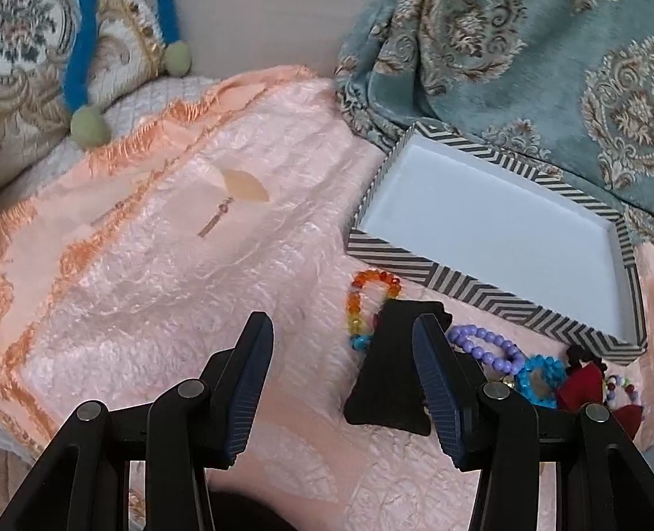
Which of the black clip at (392, 369) and the zigzag-striped tray at (490, 294) is at the front, depth-wise? the black clip
Need depth of the spot at pixel (173, 65) from the camera. Round it. around 60 centimetres
How far from the camera would you say the spot at pixel (263, 153) is? Round it. around 41 centimetres
